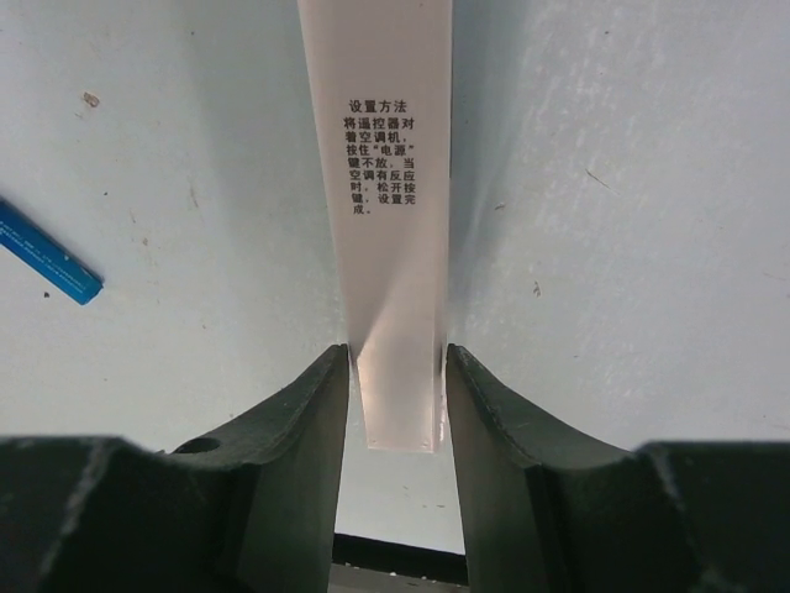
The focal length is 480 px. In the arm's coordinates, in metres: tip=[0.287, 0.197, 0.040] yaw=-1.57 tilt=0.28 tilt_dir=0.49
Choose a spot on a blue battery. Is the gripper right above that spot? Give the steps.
Blue battery: pixel (22, 240)
Where the gripper would land: (396, 354)
Gap right in the image ≈ -0.130 m
Gap up in the image ≈ 0.023 m
Image right, in the arm's axes = (cos(yaw), sin(yaw)) = (cos(-1.57), sin(-1.57)) = (0.001, -1.000)
Image up, in the arm's axes = (-sin(yaw), cos(yaw)) = (1.000, 0.001)
Move = gap right × image right + gap up × image up = -0.130 × (0.001, -1.000) + 0.023 × (1.000, 0.001) = (0.023, 0.130) m
Target = tip + move = (0.287, 0.197) + (0.023, 0.130) = (0.310, 0.327) m
Length of the move = √(0.023² + 0.130²) = 0.132 m
Lined up (within 0.02 m)? 0.132 ≥ 0.02, so no
